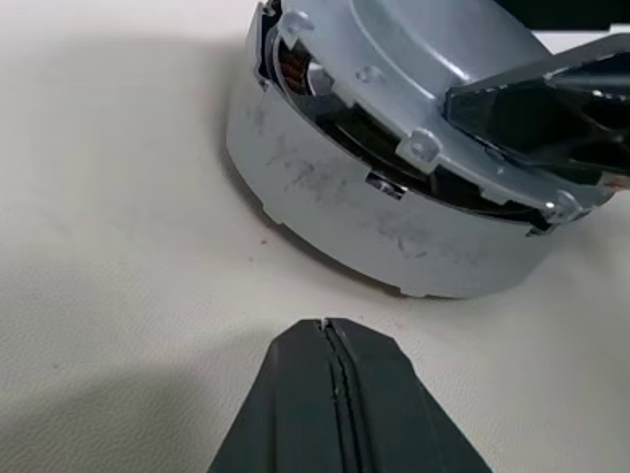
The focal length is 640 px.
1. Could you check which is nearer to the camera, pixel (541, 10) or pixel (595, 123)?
Pixel (595, 123)
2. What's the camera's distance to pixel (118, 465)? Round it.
4 inches
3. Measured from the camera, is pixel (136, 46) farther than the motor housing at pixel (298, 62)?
Yes
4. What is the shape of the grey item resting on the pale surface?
It is round, with a curved outer wall like a short cylinder.
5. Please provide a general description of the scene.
A grey, rounded mechanical part with notched edges and scuffed sides rests on a pale, lightly textured surface. Black parts extend in from the right, and a dark, tapered gripper reaches in from the bottom edge. Soft shadows fall across the surface.
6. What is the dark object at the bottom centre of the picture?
The tip of a robot gripper.
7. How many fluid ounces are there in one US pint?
One US pint contains 16 US fluid ounces.
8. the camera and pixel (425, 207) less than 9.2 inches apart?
Yes
